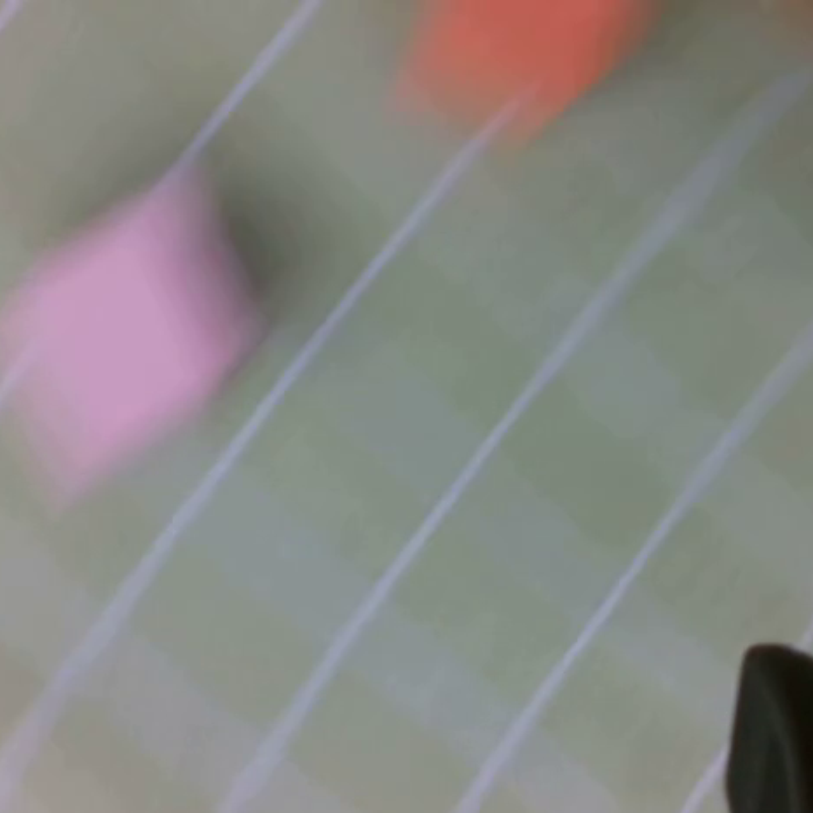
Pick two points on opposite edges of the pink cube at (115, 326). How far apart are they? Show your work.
True span ≈ 4.6 cm
Edges: (62, 248), (180, 421)
Span in the image = sqrt((180 - 62)^2 + (421 - 248)^2) = 209 px
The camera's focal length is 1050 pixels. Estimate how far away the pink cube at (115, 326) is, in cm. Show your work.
Depth = focal length * true span / span in the image = 1050 * 4.6 / 209 = 23.1 cm
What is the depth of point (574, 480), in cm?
26.2
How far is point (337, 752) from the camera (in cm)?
25.8
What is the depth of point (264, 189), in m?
0.242
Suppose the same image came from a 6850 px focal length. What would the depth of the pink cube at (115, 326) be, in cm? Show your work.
Depth = focal length * true span / span in the image = 6850 * 4.6 / 209 = 150.8 cm
